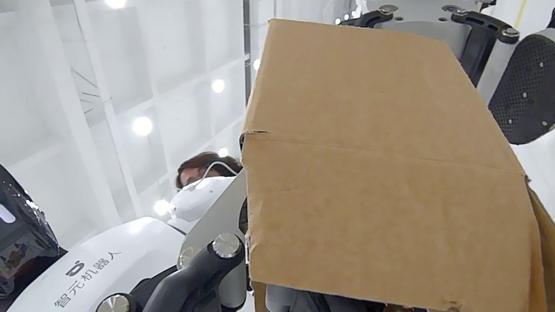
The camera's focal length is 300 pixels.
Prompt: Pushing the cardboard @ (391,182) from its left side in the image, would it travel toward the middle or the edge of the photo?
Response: The edge.

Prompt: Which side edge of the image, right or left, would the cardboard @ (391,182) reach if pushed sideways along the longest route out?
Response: Left.

